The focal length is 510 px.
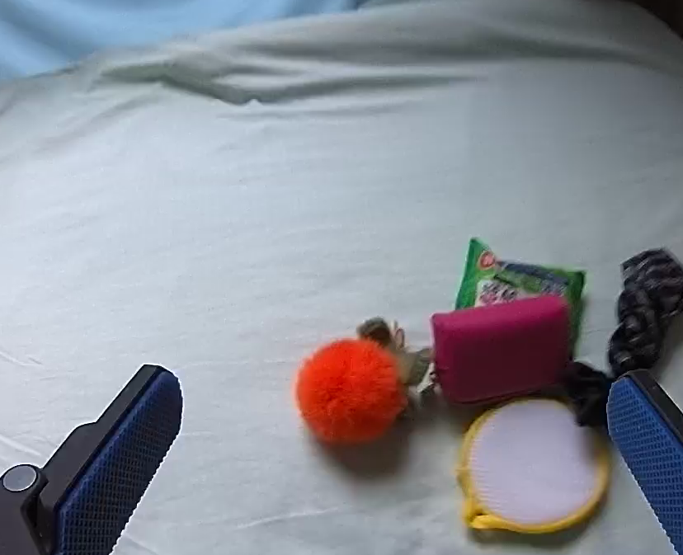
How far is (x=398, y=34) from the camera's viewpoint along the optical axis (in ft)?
1.89

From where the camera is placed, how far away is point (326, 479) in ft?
1.06

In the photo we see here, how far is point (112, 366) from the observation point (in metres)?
0.37

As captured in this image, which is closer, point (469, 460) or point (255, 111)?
point (469, 460)

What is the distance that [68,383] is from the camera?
1.184 feet

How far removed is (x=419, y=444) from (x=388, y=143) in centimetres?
31.0

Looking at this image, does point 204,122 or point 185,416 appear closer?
point 185,416

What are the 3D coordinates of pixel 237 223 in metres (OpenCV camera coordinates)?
(-0.096, -0.049, 0.456)

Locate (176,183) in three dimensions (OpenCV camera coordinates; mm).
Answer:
(-168, -92, 486)

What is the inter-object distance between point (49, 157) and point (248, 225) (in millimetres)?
286

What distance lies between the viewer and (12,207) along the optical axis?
476 mm

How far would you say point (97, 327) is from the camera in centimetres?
39.3

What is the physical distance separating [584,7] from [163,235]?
2.275 feet

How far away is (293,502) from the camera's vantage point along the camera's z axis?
313mm

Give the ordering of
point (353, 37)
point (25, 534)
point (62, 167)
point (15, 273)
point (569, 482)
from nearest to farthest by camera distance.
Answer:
point (25, 534)
point (569, 482)
point (15, 273)
point (62, 167)
point (353, 37)

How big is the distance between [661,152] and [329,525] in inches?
20.84

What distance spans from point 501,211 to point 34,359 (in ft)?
1.46

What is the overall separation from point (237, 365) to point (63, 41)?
2.461ft

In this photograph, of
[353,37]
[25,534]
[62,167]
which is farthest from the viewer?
[353,37]

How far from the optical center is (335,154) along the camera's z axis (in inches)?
19.74

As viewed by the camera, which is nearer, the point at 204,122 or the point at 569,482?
the point at 569,482

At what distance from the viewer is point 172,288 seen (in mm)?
417

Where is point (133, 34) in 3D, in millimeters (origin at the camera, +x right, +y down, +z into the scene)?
(-390, -428, 785)
